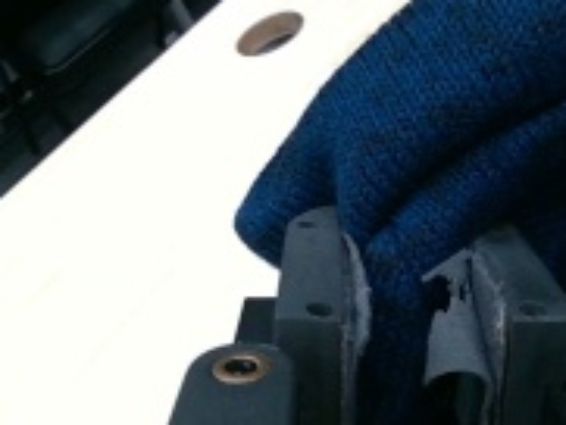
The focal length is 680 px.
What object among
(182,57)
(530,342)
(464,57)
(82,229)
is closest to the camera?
(530,342)

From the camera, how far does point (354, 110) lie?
0.328ft

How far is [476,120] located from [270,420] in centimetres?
5.8

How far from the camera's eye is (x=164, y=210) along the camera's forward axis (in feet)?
1.273

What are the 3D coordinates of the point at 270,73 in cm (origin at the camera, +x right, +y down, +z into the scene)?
(-0.7, -8.9, 44.0)

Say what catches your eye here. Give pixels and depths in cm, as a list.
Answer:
- knit (548, 170): 10.1 cm

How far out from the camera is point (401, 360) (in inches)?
3.54

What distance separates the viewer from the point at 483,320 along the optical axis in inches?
3.43

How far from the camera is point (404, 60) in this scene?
116 millimetres

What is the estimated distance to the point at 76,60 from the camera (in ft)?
4.116

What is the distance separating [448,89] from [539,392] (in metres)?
0.053

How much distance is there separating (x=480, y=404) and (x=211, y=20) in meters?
0.488

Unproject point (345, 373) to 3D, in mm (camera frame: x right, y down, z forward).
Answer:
(8, 19, 81)

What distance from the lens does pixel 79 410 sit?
310mm

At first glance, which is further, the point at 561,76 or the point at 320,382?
the point at 561,76

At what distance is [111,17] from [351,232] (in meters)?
1.279

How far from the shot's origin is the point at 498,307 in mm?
80

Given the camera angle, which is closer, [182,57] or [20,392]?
[20,392]
